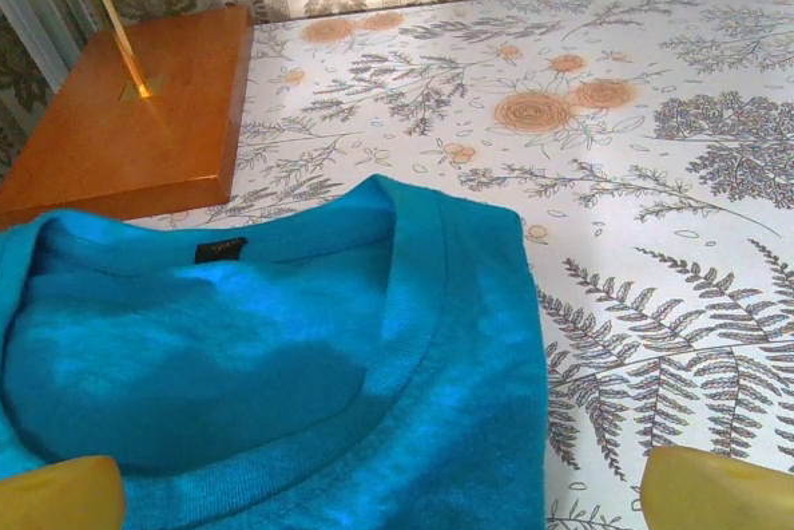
- the small dark label near [222, 250] sideways correction: 0.06 metres left
- the small dark label near [222, 250] distance along gripper axis: 0.11 metres
- the blue cloth near [317, 407] left/right of gripper: left
- the blue cloth near [317, 407] forward offset from the gripper tips along the approach axis: 0.05 metres
